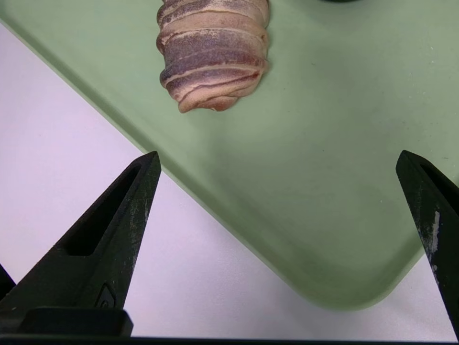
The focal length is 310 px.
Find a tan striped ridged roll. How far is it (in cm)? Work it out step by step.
Pixel: (213, 40)
Edge pixels: (164, 56), (266, 56)
Apparent size = 266 - 164 = 102 px
True size ≈ 6.0 cm
Depth = focal length · true size / apparent size = 310 · 6.0 / 102 = 18.2 cm
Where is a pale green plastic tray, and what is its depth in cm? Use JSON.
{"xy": [419, 75], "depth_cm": 18.2}
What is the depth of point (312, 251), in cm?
18.3
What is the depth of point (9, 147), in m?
0.250
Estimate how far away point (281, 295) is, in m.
0.185
